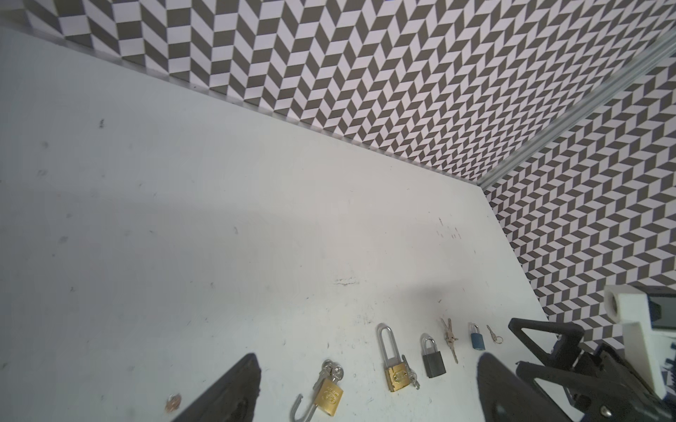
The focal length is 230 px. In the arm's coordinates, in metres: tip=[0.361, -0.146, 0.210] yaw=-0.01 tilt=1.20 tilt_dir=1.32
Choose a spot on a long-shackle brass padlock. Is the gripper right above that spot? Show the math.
Long-shackle brass padlock: at (398, 378)
Going straight down, the gripper lands at: (256, 404)
Offset right in the image ≈ 0.164 m
Offset up in the image ≈ 0.030 m
Image right, in the arm's axes = (cos(yaw), sin(yaw)) = (cos(-0.01), sin(-0.01)) = (1.000, -0.010)
Image up, in the arm's axes = (-sin(yaw), cos(yaw)) = (0.010, 1.000)
Move = offset right × image right + offset up × image up = 0.164 × (1.000, -0.010) + 0.030 × (0.010, 1.000) = (0.164, 0.028) m
Target = tip + move = (0.361, -0.146) + (0.164, 0.028) = (0.525, -0.118) m
Length of the move = √(0.164² + 0.028²) = 0.166 m
Lined up (within 0.02 m)? 0.166 ≥ 0.02, so no
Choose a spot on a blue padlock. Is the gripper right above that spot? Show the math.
Blue padlock: at (477, 339)
Going straight down, the gripper lands at: (256, 404)
Offset right in the image ≈ 0.353 m
Offset up in the image ≈ 0.102 m
Image right, in the arm's axes = (cos(yaw), sin(yaw)) = (cos(-0.01), sin(-0.01)) = (1.000, -0.010)
Image up, in the arm's axes = (-sin(yaw), cos(yaw)) = (0.010, 1.000)
Move = offset right × image right + offset up × image up = 0.353 × (1.000, -0.010) + 0.102 × (0.010, 1.000) = (0.354, 0.098) m
Target = tip + move = (0.361, -0.146) + (0.354, 0.098) = (0.715, -0.048) m
Length of the move = √(0.354² + 0.098²) = 0.367 m
Lined up (within 0.02 m)? 0.367 ≥ 0.02, so no
